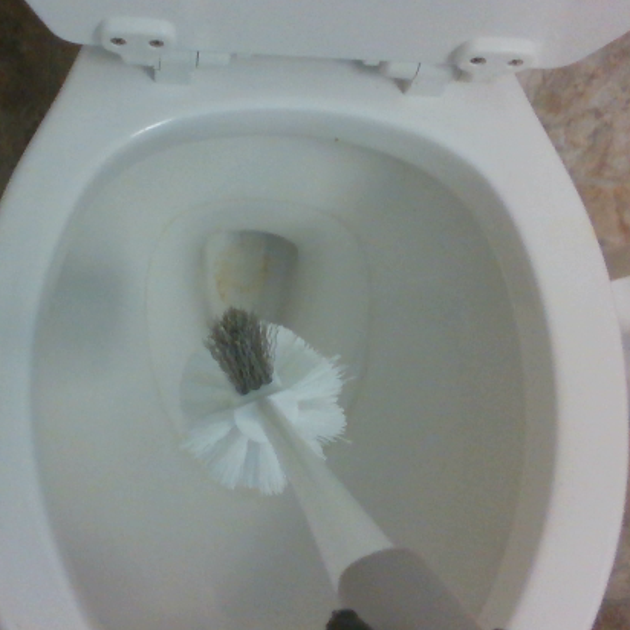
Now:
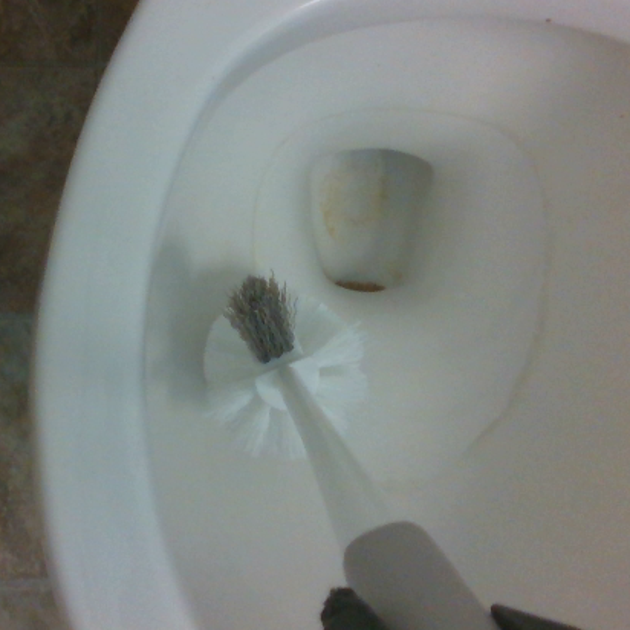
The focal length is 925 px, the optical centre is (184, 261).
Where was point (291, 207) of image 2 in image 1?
[185, 275]
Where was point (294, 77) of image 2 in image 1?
[170, 173]
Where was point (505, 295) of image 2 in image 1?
[348, 348]
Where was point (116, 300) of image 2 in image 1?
[15, 320]
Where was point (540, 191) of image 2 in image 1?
[372, 267]
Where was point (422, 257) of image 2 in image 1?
[293, 319]
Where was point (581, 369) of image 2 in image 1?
[395, 402]
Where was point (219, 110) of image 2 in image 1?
[107, 195]
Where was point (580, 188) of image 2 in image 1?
[395, 264]
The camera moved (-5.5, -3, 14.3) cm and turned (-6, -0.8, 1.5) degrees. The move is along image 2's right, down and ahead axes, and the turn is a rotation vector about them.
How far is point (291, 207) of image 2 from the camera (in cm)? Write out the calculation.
Same point in image 1: (185, 275)
Lens distortion: small
With the camera's turn undone = (185, 275) rotated by (6, 0.8, -1.5) degrees = (197, 178)
Parallax in x = 197 − 291 = -94 px
Pixels from centre = 197 − 184 = 13 px
Depth = (focal length × move right − pixels from centre × move ahead) ÷ parallax = (925 × (-5.5) − 13 × 14.3) ÷ (-94) = (-5087.5 − 185.9) ÷ (-94) = -5273.4 ÷ (-94) = 56.1 cm
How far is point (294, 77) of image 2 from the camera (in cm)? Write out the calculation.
Same point in image 1: (170, 173)
Lens distortion: small
With the camera's turn undone = (170, 173) rotated by (6, 0.8, -1.5) degrees = (179, 74)
Parallax in x = 179 − 294 = -115 px
Pixels from centre = 179 − 184 = -5 px
Depth = (focal length × move right − pixels from centre × move ahead) ÷ parallax = (925 × (-5.5) − (-5) × 14.3) ÷ (-115) = (-5087.5 − (-71.5)) ÷ (-115) = -5016 ÷ (-115) = 43.6 cm
